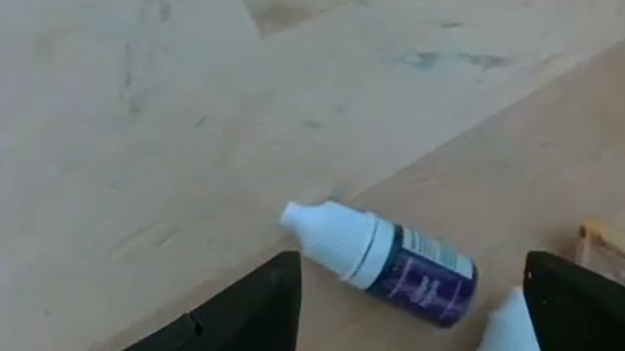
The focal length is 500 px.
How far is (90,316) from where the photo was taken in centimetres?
11.9

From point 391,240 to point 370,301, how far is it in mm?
25

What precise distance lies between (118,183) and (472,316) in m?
0.10

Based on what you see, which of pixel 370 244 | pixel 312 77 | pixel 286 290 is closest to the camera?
pixel 286 290

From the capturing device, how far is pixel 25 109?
0.12 meters

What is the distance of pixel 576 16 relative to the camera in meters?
0.16

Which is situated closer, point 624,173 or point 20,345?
point 20,345

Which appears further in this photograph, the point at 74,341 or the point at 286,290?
the point at 74,341

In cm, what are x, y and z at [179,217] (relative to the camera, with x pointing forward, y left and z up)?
(12.5, 3.2, -1.0)

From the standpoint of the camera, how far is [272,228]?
129 millimetres

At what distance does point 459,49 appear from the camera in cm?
14.6

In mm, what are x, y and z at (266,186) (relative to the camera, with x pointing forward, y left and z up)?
(130, 11, -3)

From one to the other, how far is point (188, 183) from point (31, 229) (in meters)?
0.04

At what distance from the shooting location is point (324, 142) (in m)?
0.13

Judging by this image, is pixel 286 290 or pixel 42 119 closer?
pixel 286 290

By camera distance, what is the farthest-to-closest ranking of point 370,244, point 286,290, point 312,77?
point 312,77 → point 370,244 → point 286,290

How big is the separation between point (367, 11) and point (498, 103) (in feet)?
0.16

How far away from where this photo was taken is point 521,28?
15.1cm

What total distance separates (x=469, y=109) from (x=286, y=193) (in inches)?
2.38

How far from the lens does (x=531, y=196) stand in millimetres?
145

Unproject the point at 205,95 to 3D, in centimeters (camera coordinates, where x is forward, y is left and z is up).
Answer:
(12.9, 2.7, 2.0)

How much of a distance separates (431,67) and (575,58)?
0.05m

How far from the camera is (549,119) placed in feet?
0.49
